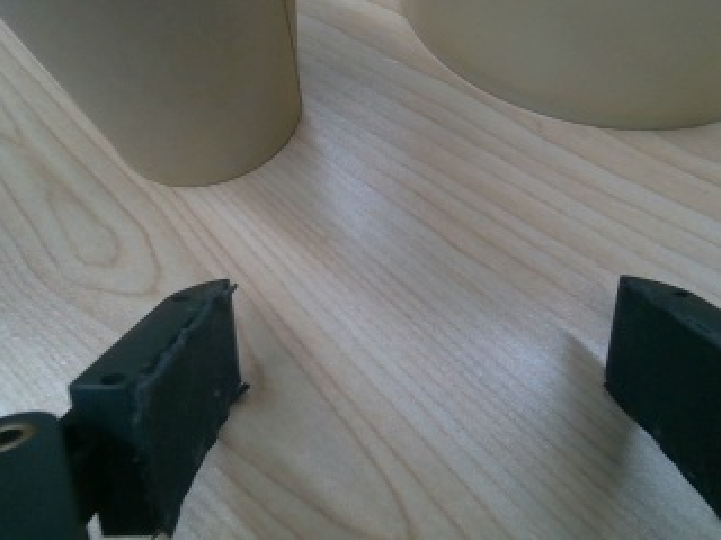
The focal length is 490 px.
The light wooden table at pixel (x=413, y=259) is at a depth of 11.4 centimeters.
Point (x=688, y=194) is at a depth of 12.1 centimeters.
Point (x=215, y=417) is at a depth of 8.0 centimeters.
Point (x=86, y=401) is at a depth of 5.8 centimeters.
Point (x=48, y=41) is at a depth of 8.9 centimeters.
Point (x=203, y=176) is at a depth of 12.3 centimeters.
